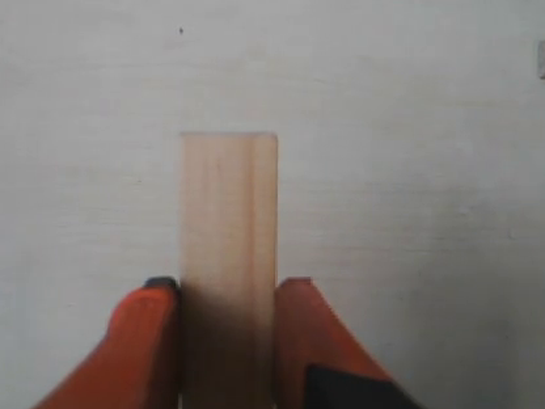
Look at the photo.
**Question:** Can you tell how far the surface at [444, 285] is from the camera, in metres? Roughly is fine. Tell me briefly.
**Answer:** Looking through the camera, the surface at [444, 285] is about 0.30m away.

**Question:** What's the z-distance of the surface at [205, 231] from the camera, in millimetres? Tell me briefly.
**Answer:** The z-distance from the camera to the surface at [205, 231] is 106mm.

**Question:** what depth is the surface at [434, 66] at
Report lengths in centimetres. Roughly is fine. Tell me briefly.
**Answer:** The surface at [434, 66] appears at a camera distance of 31cm.

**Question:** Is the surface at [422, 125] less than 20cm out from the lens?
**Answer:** No

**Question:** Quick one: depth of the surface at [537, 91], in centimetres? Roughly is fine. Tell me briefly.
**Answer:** Measured from the camera, the surface at [537, 91] is 32cm away.

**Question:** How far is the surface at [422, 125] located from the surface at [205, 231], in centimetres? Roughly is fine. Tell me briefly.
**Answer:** The distance from the surface at [422, 125] to the surface at [205, 231] is 22cm.

